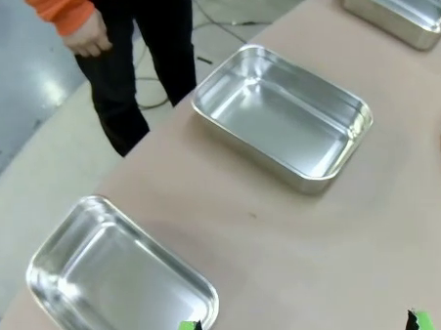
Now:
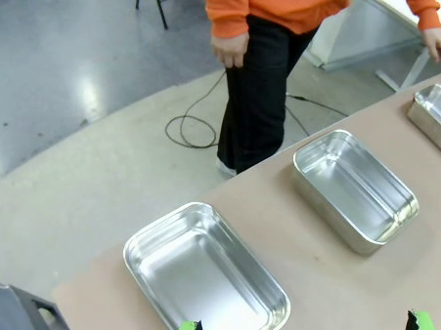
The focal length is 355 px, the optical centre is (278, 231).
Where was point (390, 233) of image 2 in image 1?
[345, 157]
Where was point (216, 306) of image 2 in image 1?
[148, 307]
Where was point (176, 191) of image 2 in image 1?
hidden
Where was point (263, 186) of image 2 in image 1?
[173, 145]
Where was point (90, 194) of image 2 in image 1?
[62, 192]
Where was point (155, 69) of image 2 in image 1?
hidden
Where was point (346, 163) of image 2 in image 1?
[272, 83]
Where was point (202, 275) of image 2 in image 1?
[125, 275]
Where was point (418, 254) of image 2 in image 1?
[390, 173]
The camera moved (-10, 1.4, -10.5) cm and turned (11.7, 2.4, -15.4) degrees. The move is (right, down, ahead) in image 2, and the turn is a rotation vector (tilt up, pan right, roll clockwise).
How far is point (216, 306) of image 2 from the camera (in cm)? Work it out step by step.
Same point in image 1: (148, 307)
Lens distortion: too large to triangulate
Depth by eye ~ 43.1 cm
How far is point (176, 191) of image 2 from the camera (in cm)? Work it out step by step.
Same point in image 1: hidden, so can't triangulate
Depth by eye ~ 149.6 cm
